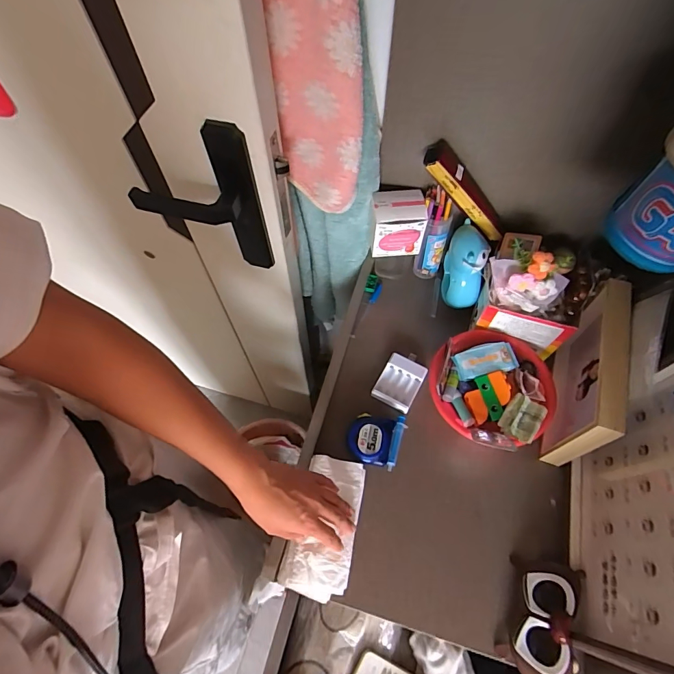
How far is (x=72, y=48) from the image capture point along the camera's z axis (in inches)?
15.67

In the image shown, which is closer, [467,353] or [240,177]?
[240,177]

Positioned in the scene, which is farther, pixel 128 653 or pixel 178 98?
pixel 178 98

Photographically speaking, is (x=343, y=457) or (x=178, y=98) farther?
(x=343, y=457)

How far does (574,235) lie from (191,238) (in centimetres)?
58.4

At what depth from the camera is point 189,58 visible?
36.5 centimetres

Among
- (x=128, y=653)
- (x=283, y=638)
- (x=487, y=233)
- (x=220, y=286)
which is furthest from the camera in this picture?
(x=220, y=286)

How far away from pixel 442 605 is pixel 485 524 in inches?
4.61

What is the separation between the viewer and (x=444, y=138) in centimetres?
53.4

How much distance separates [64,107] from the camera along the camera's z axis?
18.15 inches

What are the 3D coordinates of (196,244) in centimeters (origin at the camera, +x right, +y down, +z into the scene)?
(-21.7, -14.4, 61.4)

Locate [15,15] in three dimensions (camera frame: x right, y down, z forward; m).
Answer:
(-0.316, -0.316, 0.389)

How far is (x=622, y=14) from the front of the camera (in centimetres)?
40.5

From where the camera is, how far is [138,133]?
1.515 feet

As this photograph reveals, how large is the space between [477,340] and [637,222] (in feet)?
0.893

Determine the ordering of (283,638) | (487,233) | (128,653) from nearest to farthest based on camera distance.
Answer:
1. (128,653)
2. (283,638)
3. (487,233)

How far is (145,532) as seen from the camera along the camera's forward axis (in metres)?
0.337

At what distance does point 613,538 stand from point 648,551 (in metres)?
0.051

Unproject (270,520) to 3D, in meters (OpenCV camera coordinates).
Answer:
(-0.072, 0.201, 0.433)

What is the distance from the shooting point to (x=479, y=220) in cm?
60.0

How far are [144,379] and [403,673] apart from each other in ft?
1.664

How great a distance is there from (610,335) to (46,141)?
0.765 m

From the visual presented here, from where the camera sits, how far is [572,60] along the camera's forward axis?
45.3 cm
